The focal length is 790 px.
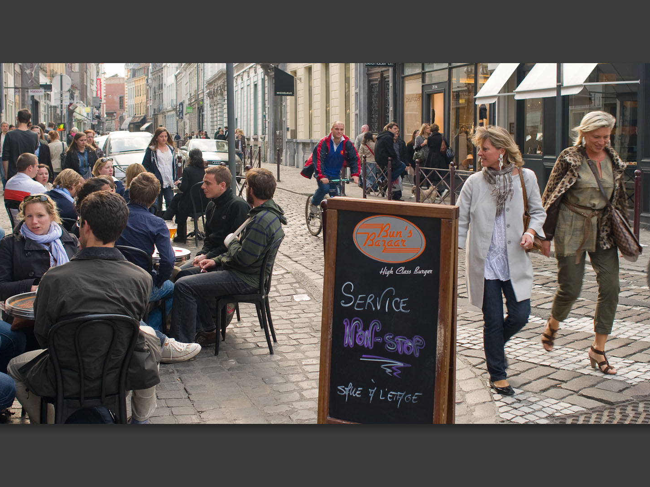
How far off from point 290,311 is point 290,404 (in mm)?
2535

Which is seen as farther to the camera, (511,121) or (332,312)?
(511,121)

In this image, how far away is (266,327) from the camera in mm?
5909

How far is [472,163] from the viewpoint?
17.6 meters

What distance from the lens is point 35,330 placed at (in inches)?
143

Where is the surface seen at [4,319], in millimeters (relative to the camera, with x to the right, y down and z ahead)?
(-2054, 490, 5056)

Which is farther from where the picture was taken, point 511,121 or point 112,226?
point 511,121

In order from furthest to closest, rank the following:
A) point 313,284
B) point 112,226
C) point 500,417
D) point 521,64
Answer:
point 521,64 > point 313,284 > point 500,417 > point 112,226

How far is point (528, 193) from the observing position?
5000 millimetres

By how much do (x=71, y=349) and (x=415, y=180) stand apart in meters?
11.2

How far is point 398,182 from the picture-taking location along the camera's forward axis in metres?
15.2

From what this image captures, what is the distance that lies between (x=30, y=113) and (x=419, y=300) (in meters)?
10.1

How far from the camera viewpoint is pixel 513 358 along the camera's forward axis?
5769mm

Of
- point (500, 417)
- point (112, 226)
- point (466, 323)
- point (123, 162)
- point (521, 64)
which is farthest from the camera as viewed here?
point (123, 162)

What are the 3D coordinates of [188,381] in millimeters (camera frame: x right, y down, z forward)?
(-912, 925, 5268)

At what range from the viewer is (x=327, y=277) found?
396cm

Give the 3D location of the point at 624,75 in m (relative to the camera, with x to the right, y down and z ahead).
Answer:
(4.74, -2.67, 12.43)

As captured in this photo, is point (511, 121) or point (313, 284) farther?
point (511, 121)

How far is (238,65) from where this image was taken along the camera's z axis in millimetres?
47221

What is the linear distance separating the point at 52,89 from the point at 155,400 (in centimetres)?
2222

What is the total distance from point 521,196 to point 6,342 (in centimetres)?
322

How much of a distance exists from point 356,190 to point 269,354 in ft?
49.6

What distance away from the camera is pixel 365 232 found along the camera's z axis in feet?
12.7
